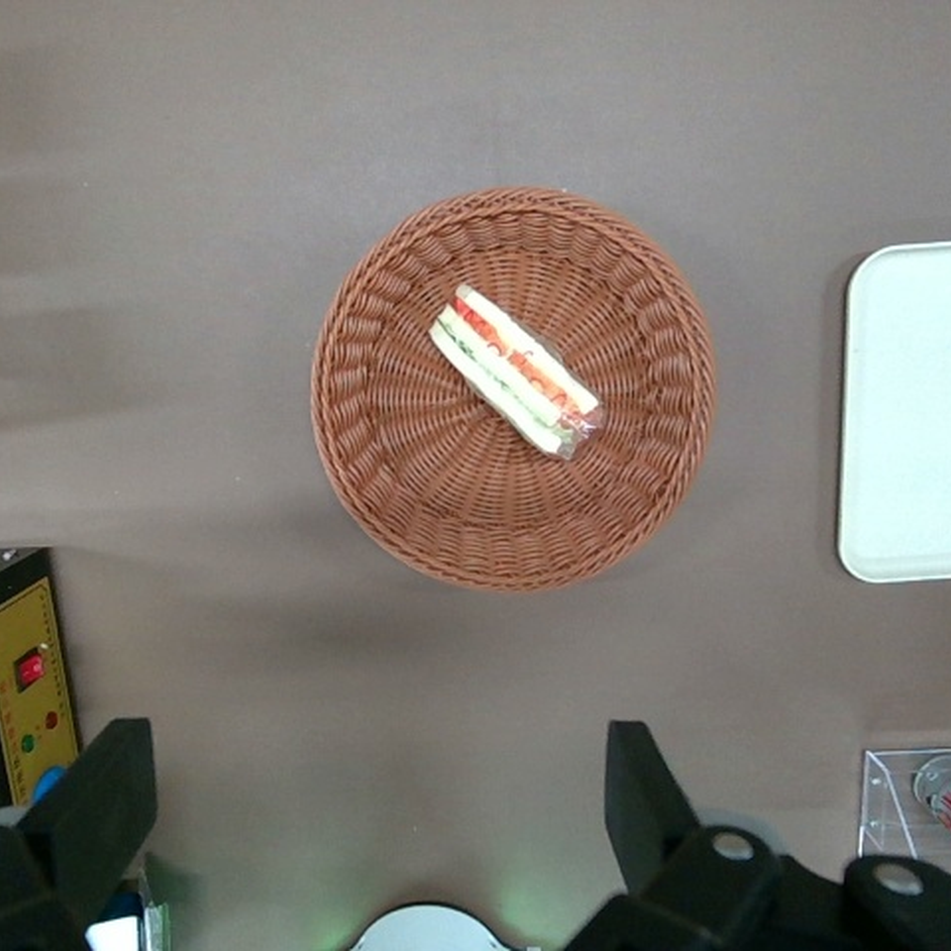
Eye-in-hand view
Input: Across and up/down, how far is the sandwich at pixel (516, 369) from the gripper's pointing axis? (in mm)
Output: You'd move 63 millimetres to the right and 70 millimetres up.
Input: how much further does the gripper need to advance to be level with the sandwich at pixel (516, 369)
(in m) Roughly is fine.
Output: That'd be 0.36 metres.
